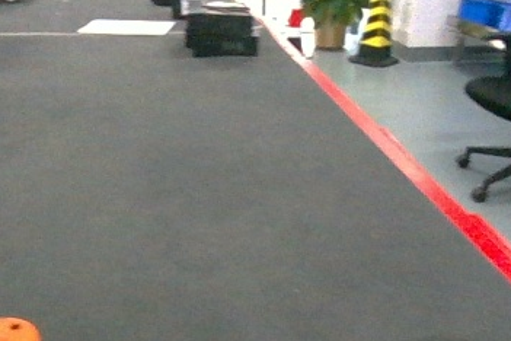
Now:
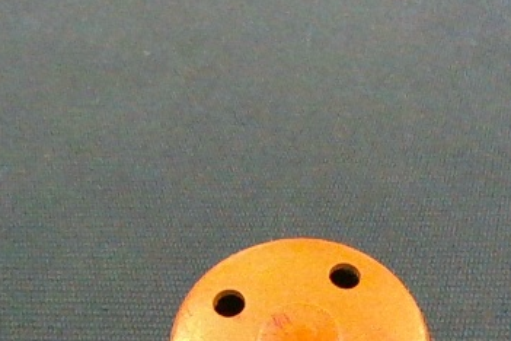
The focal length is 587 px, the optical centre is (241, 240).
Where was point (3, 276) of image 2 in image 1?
out of view
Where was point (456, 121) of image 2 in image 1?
[141, 284]
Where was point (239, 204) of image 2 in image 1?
hidden
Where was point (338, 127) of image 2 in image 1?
[78, 292]
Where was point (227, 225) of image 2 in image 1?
hidden
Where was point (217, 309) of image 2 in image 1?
out of view
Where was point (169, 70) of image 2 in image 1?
out of view
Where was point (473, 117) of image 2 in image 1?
[151, 282]
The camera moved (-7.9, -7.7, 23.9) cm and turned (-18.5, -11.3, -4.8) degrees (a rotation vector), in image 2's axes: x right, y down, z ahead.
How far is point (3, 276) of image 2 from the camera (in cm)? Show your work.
Same point in image 1: out of view, so can't triangulate
Depth ≈ 21.6 cm
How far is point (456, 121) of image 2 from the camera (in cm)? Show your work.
Same point in image 1: (141, 284)
Lens distortion: small
Corrected for the turn = (141, 284) rotated by (18.5, 11.3, 4.8) degrees = (262, 88)
Shift in x = 262 − 456 = -194 px
Pixels from centre = 262 − 241 = 21 px
Depth = (focal length × move right − pixels from centre × move ahead) / shift = (587 × (-7.9) − 21 × 23.9) / (-194) = (-4637.3 − 501.9) / (-194) = -5139.2 / (-194) = 26.5 cm
